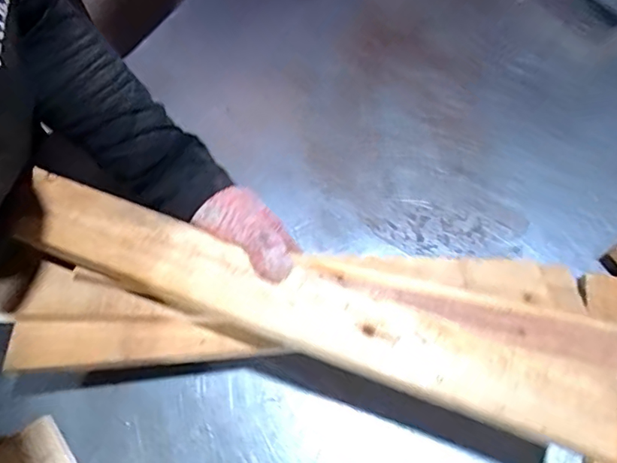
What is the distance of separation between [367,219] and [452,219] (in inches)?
3.50

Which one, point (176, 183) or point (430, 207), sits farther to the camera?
point (430, 207)

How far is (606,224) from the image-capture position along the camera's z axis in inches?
20.32

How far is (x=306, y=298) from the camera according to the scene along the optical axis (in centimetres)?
38.6

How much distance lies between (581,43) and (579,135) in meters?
0.171

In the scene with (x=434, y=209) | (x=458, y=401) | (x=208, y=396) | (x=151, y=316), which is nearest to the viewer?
(x=458, y=401)

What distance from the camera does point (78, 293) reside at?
0.399 metres

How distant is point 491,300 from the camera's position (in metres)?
0.421

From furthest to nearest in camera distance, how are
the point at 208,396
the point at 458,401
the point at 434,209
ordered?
the point at 434,209
the point at 208,396
the point at 458,401

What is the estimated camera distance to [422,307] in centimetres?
39.9

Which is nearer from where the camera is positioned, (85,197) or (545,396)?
(545,396)

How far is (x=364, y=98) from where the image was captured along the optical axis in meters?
0.579

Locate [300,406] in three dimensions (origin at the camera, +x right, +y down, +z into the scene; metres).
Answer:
(-0.007, 0.152, 0.438)

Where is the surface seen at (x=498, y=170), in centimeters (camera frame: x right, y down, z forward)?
(20.6, -6.6, 53.9)

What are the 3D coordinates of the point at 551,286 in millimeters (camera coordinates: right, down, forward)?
(227, 52, 465)

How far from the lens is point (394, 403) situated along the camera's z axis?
0.458 m

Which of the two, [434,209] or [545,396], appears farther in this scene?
[434,209]

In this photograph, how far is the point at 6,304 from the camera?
15.35 inches

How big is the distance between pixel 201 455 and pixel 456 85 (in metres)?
0.466

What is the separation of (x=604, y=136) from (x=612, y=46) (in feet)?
0.510

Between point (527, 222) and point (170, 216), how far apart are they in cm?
35.5

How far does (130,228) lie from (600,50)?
0.613 metres

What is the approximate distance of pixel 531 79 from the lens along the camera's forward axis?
59.9 centimetres
